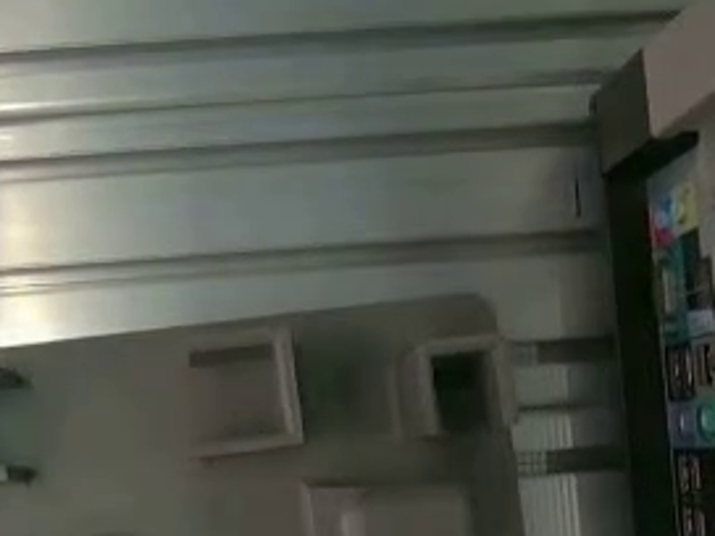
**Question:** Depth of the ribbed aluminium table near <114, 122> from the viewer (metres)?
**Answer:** Approx. 0.378 m

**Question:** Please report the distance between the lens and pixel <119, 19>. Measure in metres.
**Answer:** Approx. 0.385 m

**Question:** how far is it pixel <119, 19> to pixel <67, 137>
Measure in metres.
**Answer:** Approx. 0.047 m

